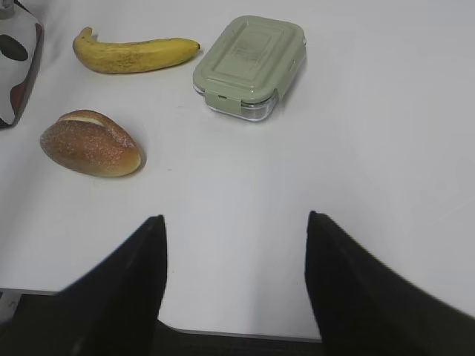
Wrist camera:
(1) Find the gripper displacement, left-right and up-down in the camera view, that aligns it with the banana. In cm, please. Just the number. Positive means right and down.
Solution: [-13.1, -0.1]
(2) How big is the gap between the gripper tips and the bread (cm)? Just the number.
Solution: 30.4
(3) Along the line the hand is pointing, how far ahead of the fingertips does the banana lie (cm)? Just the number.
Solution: 41.2
